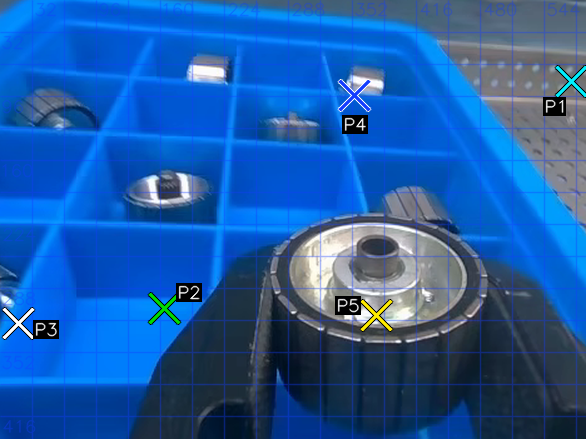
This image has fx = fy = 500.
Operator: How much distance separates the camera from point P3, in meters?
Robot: 0.137 meters.
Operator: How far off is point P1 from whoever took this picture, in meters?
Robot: 0.381 meters.
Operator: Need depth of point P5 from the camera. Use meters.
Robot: 0.073 meters.
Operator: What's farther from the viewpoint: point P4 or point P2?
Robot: Point P4.
